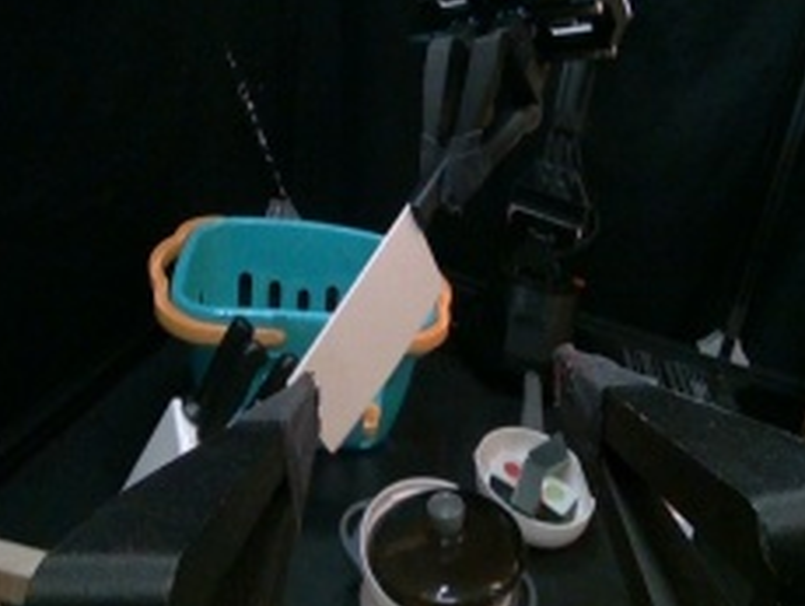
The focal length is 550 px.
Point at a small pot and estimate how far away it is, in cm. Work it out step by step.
Location: (442, 579)
Edge pixels: (360, 601), (523, 560)
Size in pixels = √((523 - 360)² + (601 - 560)²) = 168 px
Physical size ≈ 10.1 cm
Distance from the camera = focal length × physical size / size in pixels = 550 × 10.1 / 168 = 33.1 cm
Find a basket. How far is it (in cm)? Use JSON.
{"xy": [285, 278], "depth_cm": 52.9}
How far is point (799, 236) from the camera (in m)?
0.633
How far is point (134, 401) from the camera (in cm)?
47.7
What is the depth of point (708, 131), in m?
0.663
